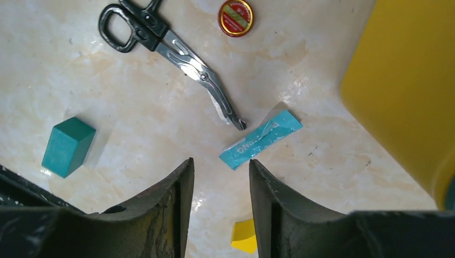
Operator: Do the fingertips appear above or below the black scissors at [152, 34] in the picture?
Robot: below
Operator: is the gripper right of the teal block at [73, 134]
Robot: yes
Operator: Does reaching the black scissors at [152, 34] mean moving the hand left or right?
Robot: left
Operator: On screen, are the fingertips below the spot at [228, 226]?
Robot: no
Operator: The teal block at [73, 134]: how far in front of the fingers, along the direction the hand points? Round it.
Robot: about 5cm
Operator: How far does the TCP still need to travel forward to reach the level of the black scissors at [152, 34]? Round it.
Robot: about 9cm
